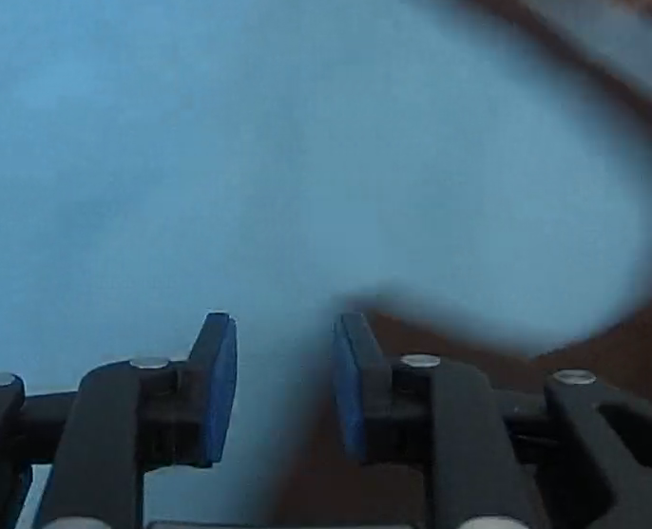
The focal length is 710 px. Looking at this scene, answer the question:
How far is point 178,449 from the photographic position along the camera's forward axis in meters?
0.10

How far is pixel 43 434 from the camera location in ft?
0.29

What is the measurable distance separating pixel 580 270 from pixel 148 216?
0.597ft

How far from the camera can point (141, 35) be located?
0.27m

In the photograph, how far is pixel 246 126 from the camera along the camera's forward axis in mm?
267

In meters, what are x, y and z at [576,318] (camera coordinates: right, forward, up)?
(0.102, 0.279, -0.024)

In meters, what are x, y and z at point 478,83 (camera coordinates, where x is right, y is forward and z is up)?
(0.077, 0.341, 0.089)

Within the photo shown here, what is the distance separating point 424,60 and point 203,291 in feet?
0.58

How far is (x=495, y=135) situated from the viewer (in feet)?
1.06

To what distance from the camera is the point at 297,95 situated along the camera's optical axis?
288 millimetres

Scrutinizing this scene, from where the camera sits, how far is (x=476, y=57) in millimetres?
353

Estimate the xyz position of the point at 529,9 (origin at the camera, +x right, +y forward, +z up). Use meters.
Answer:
(0.120, 0.381, 0.145)

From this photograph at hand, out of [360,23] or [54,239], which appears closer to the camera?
[54,239]

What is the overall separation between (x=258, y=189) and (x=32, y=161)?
80mm

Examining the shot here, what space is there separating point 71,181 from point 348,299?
10.1 centimetres

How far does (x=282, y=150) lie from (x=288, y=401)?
100 millimetres

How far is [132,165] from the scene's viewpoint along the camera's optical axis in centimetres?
23.7

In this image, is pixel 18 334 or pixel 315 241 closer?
pixel 18 334

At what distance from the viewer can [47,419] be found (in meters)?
0.09

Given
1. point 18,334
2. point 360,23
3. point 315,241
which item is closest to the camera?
point 18,334

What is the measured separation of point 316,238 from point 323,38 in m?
0.11

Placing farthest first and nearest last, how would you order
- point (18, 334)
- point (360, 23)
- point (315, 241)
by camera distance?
point (360, 23) → point (315, 241) → point (18, 334)
